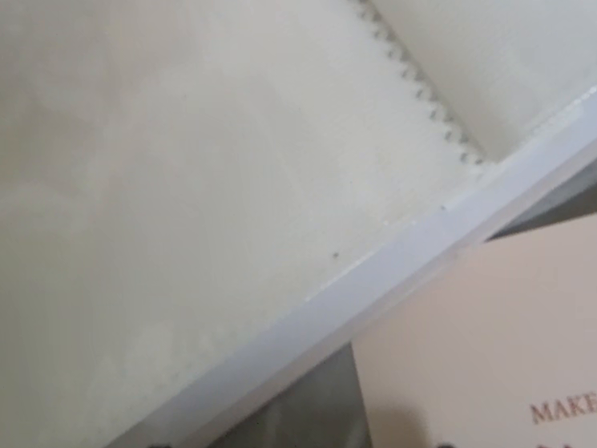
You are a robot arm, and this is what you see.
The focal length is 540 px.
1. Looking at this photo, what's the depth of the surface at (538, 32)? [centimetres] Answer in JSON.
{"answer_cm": 9.0}
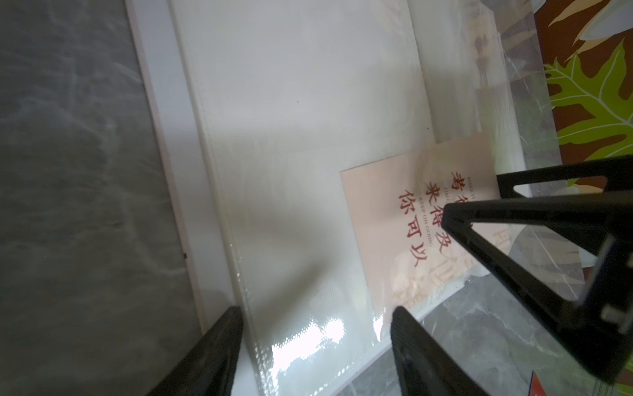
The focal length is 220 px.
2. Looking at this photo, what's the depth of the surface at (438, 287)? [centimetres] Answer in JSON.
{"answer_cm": 16.9}
